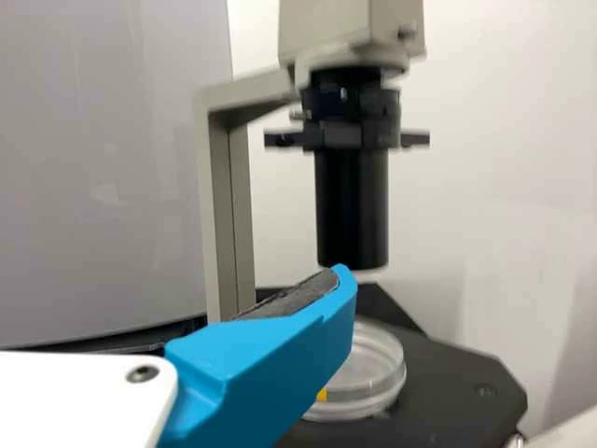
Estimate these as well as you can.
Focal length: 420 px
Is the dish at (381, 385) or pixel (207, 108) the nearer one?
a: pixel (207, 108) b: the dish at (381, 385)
b

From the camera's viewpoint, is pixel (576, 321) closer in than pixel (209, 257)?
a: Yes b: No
b

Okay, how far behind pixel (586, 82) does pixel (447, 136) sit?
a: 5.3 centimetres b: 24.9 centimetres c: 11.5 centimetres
b

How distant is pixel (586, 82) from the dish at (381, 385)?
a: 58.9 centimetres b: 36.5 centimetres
b

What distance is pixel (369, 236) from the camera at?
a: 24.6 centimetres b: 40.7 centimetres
a

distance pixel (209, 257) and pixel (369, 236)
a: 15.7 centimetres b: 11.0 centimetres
a

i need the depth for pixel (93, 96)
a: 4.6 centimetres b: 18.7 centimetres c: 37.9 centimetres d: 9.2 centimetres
c

